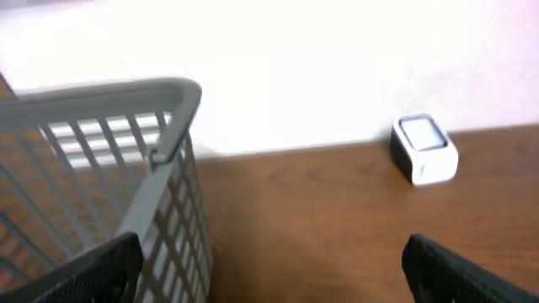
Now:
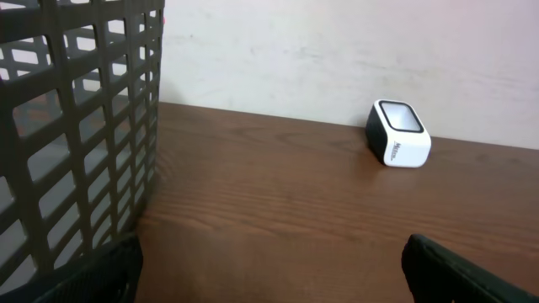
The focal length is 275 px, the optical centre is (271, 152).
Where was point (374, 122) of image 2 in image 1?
[396, 145]
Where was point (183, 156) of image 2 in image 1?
[229, 220]
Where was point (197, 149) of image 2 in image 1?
[240, 209]
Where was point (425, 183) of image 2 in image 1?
[458, 197]
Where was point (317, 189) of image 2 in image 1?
[353, 231]
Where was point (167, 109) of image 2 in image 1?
[205, 168]
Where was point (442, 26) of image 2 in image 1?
[449, 29]
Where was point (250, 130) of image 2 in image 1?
[281, 174]
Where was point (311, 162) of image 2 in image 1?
[342, 199]
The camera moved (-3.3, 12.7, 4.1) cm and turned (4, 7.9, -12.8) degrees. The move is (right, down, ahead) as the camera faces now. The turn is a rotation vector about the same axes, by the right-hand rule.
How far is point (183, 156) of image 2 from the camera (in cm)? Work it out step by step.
Same point in image 1: (229, 220)
Lens distortion: small
With the camera's turn undone = (229, 220) rotated by (-4, -7.9, 12.8) degrees = (171, 227)
Disparity in y = 227 - 156 = 71 px
Pixels from centre = 227 - 152 = 75 px
Depth = (focal length × move down - pixels from centre × move ahead) / disparity = (275 × 12.7 - 75 × 4.1) / 71 = (3492.5 - 307.5) / 71 = 3185 / 71 = 44.9 cm
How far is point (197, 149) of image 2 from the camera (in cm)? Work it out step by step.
Same point in image 1: (240, 209)
Lens distortion: small
With the camera's turn undone = (240, 209) rotated by (-4, -7.9, 12.8) degrees = (185, 218)
Disparity in y = 218 - 149 = 69 px
Pixels from centre = 218 - 152 = 66 px
Depth = (focal length × move down - pixels from centre × move ahead) / disparity = (275 × 12.7 - 66 × 4.1) / 69 = (3492.5 - 270.6) / 69 = 3221.9 / 69 = 46.7 cm
